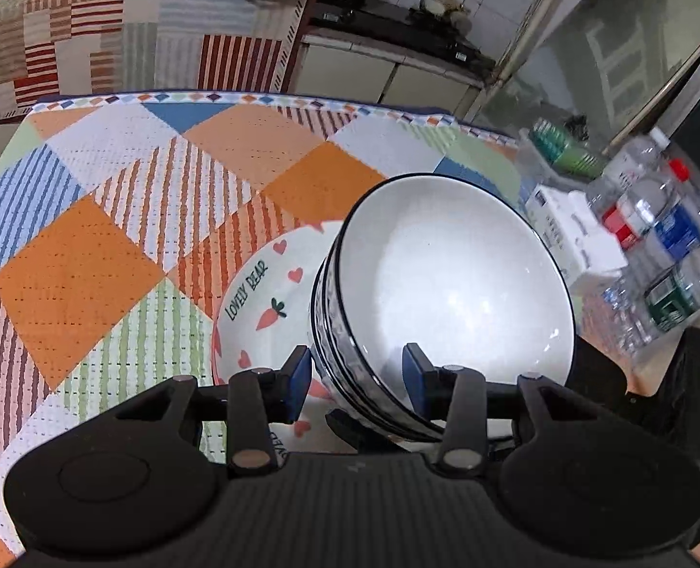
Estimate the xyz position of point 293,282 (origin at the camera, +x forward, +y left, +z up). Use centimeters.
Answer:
(24.1, 3.8, 0.1)

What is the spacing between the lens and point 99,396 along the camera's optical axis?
0.600ft

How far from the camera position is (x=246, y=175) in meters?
0.319

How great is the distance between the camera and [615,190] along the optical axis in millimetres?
386

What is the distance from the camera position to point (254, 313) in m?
0.216

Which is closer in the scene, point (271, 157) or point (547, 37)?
point (271, 157)

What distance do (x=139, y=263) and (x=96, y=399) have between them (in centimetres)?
10.8

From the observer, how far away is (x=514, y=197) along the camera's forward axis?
447mm

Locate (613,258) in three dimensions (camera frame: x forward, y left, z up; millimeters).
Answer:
(357, -325, 29)

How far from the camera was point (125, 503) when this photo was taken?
0.044 m

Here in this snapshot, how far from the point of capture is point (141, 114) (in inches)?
12.61

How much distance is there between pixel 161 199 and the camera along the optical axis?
0.275 metres

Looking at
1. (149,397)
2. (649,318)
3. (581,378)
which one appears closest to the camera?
(149,397)

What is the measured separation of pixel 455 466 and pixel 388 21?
1.270 meters

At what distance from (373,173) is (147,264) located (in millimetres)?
247

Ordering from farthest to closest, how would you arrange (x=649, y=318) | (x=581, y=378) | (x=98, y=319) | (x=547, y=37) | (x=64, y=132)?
1. (x=547, y=37)
2. (x=649, y=318)
3. (x=64, y=132)
4. (x=98, y=319)
5. (x=581, y=378)

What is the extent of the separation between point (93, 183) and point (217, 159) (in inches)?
4.95

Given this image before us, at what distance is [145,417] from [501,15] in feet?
5.258

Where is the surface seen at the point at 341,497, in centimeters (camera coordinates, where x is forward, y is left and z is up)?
(5.3, 0.2, -3.6)

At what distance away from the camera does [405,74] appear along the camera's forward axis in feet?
3.563

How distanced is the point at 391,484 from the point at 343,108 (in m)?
0.462

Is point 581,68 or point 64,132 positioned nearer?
point 64,132
